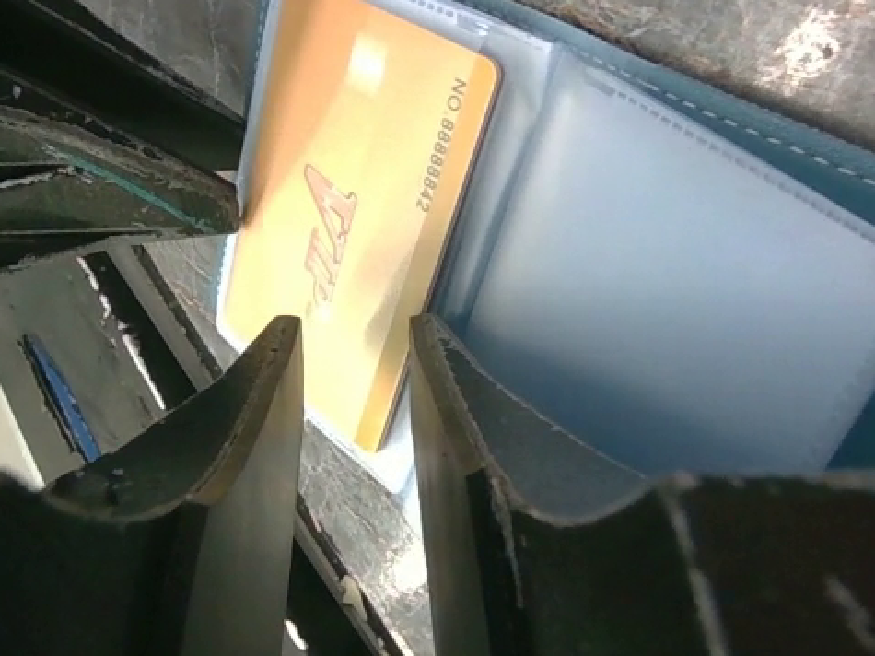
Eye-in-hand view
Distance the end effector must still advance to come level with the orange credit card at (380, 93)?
0.034 m
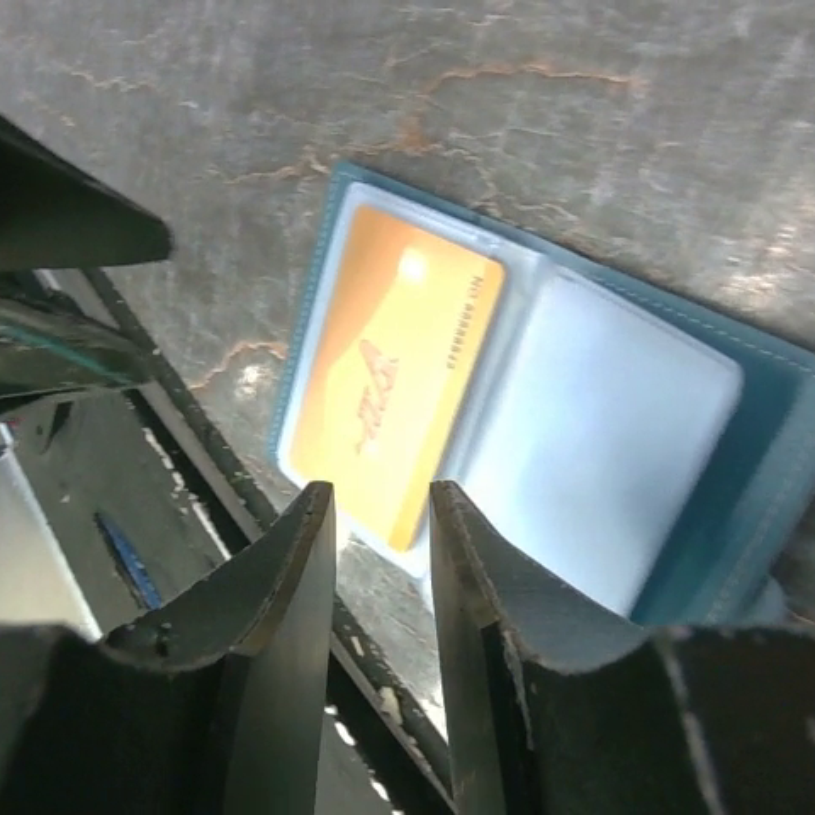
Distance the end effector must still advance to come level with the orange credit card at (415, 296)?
0.066 m
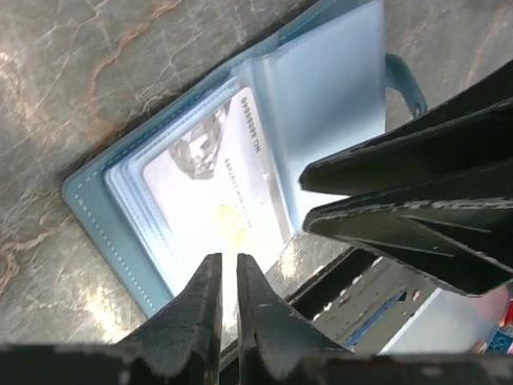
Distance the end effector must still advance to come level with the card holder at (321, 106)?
0.078 m
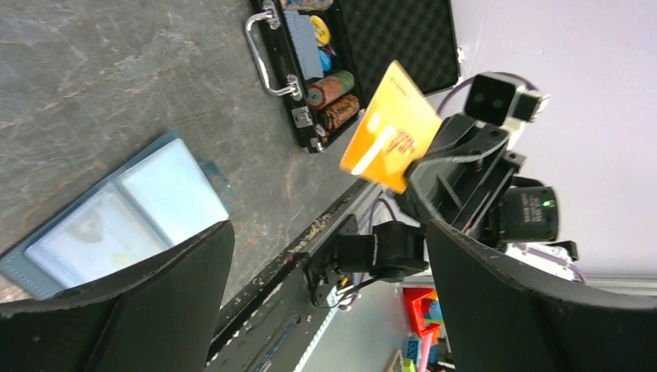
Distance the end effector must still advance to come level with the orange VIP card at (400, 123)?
0.064 m
